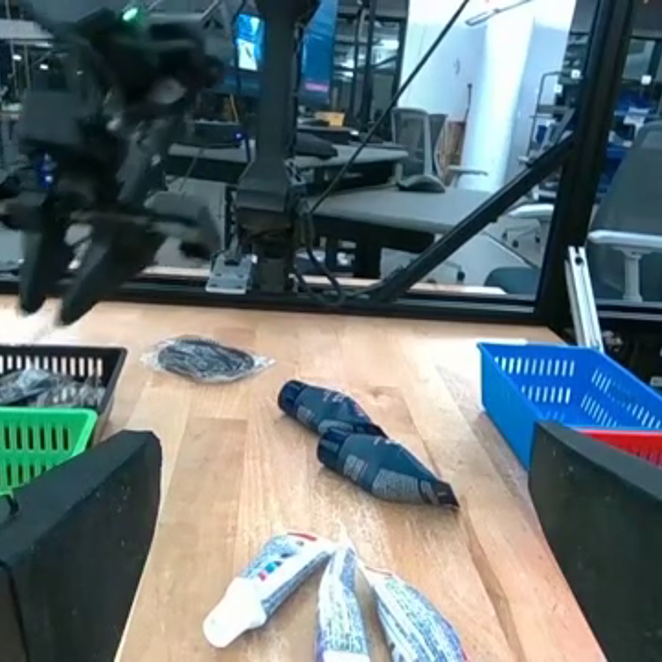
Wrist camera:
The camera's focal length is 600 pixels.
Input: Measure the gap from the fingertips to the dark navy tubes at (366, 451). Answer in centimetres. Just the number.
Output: 30.0
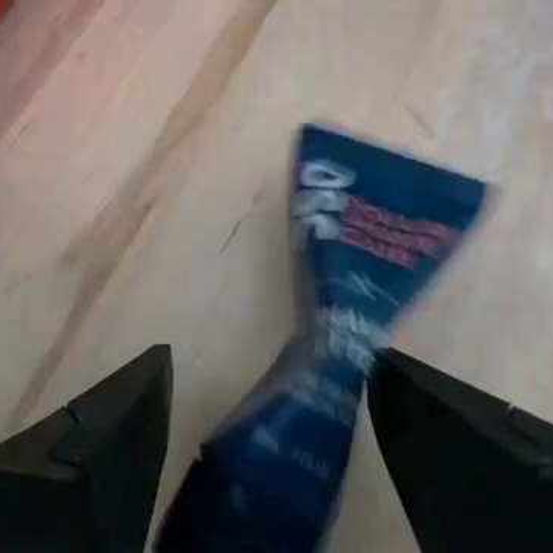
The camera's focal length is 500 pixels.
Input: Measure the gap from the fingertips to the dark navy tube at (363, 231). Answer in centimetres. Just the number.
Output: 3.5
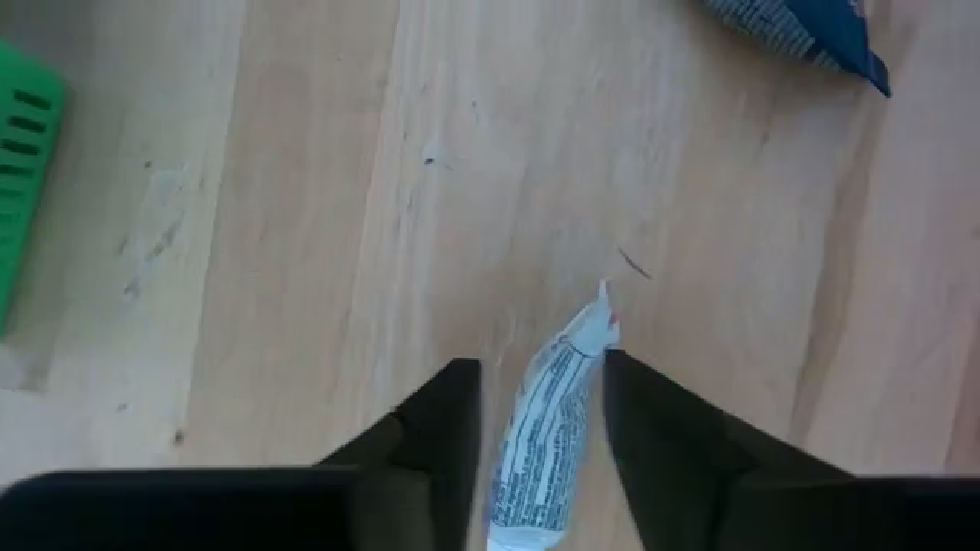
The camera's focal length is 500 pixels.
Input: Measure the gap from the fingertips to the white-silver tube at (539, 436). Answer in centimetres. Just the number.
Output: 3.0
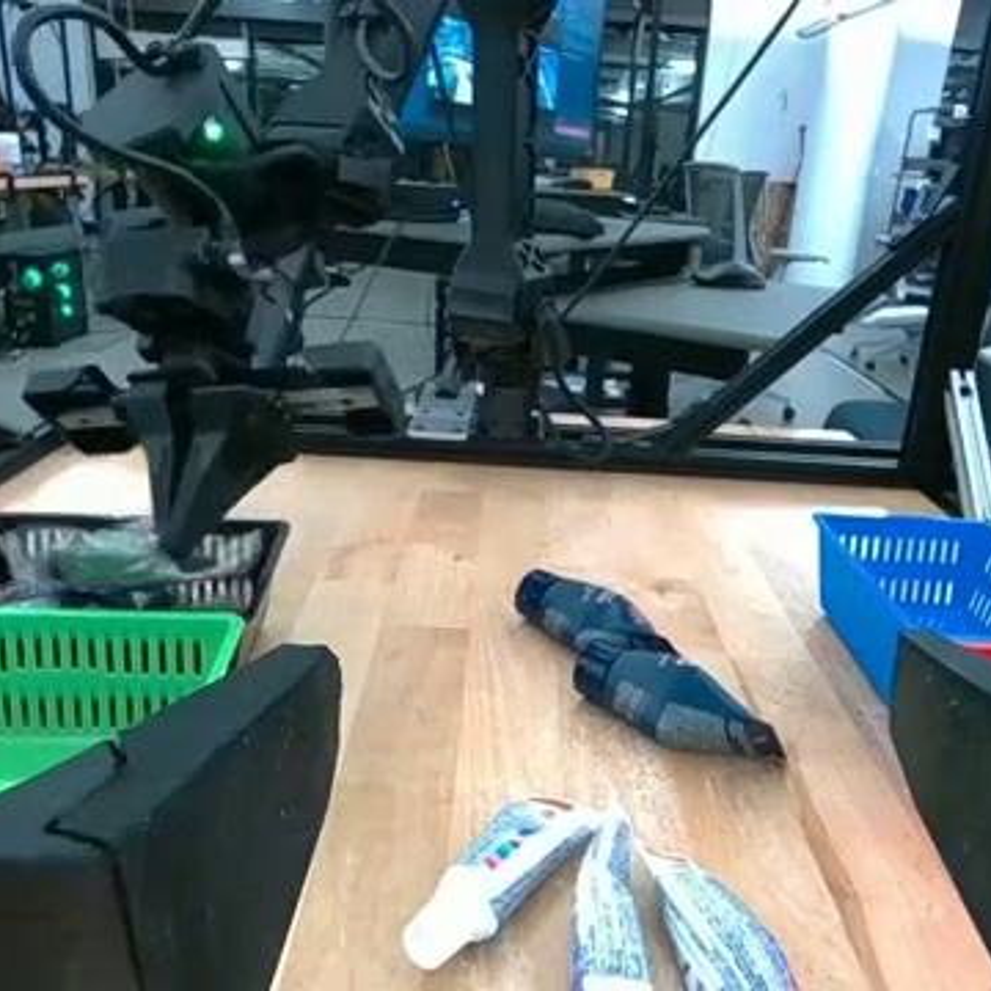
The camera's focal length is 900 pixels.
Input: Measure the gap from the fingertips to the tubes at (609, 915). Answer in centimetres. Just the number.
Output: 20.0
